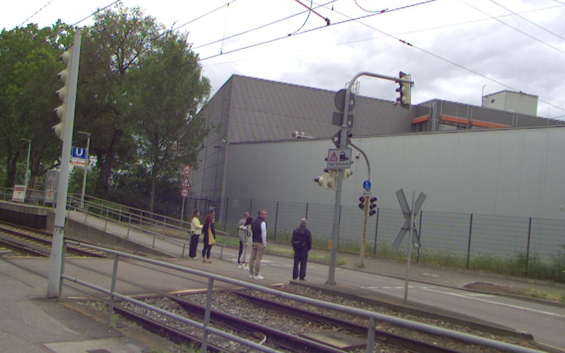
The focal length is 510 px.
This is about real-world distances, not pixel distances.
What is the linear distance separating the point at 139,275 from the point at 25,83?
44.4 meters

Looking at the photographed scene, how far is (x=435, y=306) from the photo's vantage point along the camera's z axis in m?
12.3

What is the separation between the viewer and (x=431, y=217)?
28.9 meters

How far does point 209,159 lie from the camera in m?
49.7

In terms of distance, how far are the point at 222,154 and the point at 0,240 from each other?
25.8m

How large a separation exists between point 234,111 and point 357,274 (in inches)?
984

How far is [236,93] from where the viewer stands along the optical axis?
42367 mm

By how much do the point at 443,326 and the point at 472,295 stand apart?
306 inches

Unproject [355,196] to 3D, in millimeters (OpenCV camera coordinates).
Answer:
(4521, 1223, 32668)

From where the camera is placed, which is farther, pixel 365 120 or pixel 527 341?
pixel 365 120

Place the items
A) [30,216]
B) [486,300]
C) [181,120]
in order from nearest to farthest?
[486,300], [30,216], [181,120]

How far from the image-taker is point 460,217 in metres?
27.8

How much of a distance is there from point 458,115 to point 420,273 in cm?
2628

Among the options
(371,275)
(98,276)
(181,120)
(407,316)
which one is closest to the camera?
(407,316)

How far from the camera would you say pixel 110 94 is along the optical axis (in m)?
38.3

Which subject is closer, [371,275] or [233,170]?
[371,275]

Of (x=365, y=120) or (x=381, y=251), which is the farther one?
(x=365, y=120)

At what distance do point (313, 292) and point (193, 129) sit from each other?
23.7m

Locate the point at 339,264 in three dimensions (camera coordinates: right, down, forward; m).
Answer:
(2.53, 3.81, 23.08)

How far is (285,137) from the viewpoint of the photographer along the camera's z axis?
4351 centimetres

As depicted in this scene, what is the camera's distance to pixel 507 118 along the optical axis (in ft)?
153

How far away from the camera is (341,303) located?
37.3 ft

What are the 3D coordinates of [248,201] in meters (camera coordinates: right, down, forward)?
(-2.70, 1.89, 39.61)
